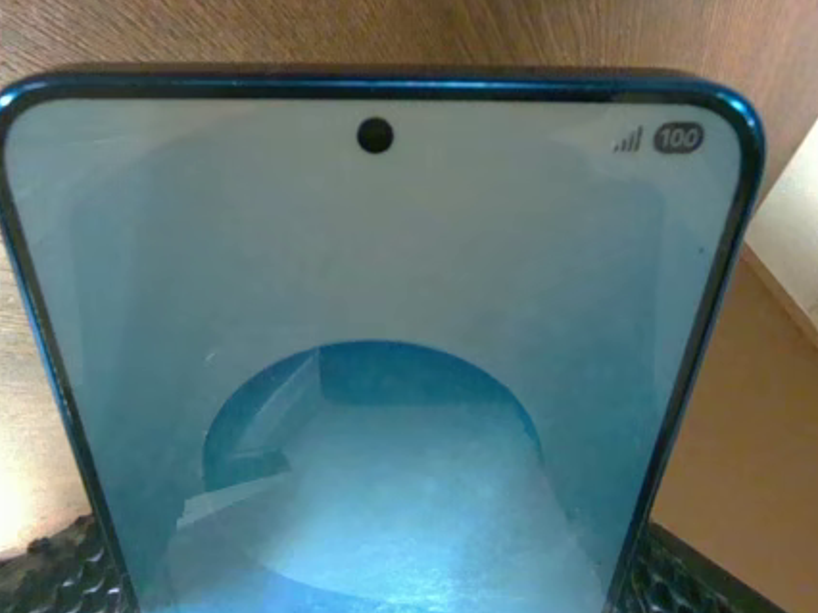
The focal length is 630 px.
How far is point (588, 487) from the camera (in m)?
0.083
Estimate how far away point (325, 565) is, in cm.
9.0
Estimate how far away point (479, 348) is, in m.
0.072
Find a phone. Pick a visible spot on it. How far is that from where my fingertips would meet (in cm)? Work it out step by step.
Where the fingertips would meet: pixel (380, 552), depth ≈ 9.5 cm
Phone: pixel (371, 273), depth ≈ 6.7 cm
Ahead = object depth - fingertip depth = 6.7 - 9.5 = -2.8 cm
Right of the fingertips ≈ -0.1 cm
Down from the fingertips ≈ -4.0 cm
Distance = √(ahead² + right² + down²) = √((-2.8)² + (-0.1)² + (-4.0)²) = 4.9 cm
